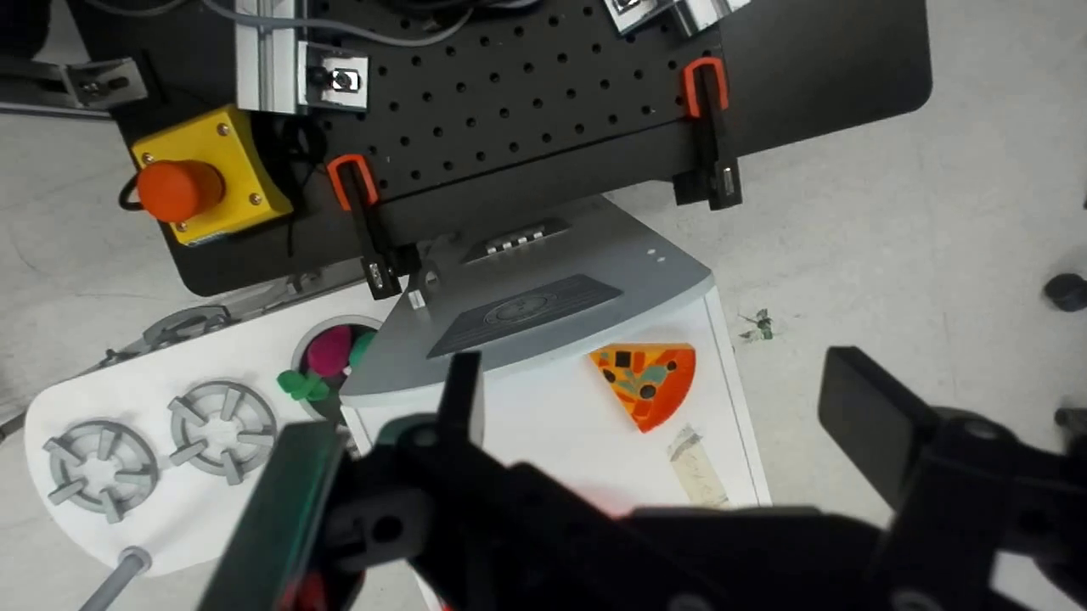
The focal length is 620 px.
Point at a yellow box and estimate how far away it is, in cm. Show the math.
Position in the image: (247, 182)
Edge pixels: (137, 206), (259, 159)
Span in the image = sqrt((259 - 137)^2 + (206 - 159)^2) = 131 px
Actual span: about 8.0 cm
Depth = focal length * actual span / span in the image = 620 * 8.0 / 131 = 37.9 cm
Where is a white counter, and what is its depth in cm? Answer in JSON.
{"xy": [543, 420], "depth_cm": 41.9}
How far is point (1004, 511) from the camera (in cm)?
8.8
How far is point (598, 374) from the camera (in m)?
0.41
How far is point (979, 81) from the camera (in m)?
1.13
